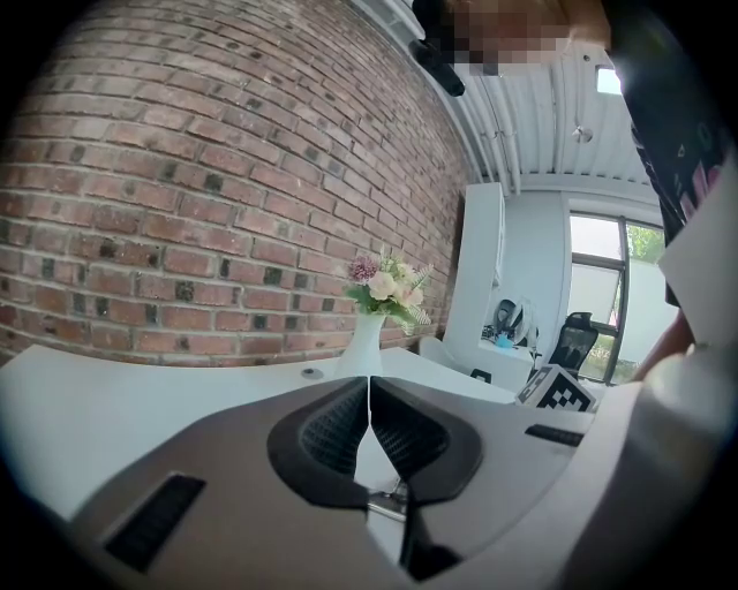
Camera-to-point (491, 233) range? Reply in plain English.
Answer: The camera is 103.5 cm from point (491, 233).
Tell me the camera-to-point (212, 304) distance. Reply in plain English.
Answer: Somewhere near 31.5 cm.
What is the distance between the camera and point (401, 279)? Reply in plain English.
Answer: Its depth is about 28.6 cm.
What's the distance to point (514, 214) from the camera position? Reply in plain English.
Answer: About 185.3 cm from the camera.
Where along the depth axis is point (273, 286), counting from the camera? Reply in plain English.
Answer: Roughly 41.4 cm.
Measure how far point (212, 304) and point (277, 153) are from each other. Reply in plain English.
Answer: That's roughly 40.0 cm.
